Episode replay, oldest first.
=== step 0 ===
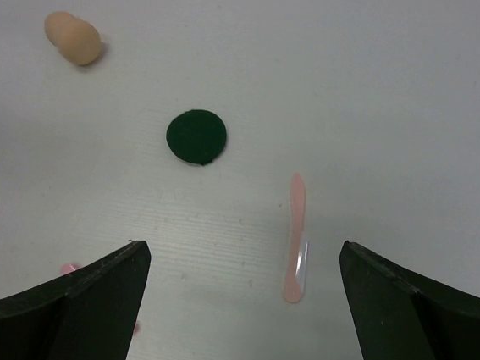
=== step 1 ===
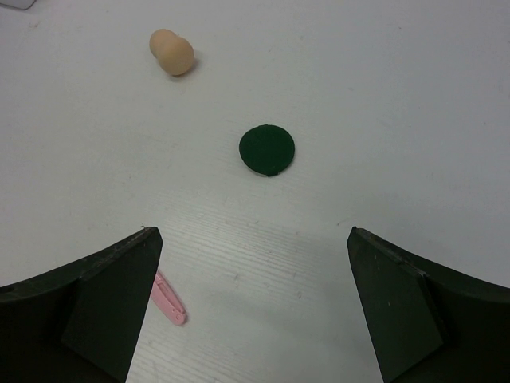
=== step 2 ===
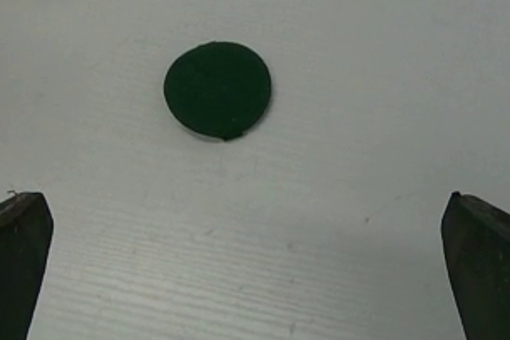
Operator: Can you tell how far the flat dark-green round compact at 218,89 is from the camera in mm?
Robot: About 318 mm.
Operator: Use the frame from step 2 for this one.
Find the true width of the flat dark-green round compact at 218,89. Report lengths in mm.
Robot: About 52 mm.
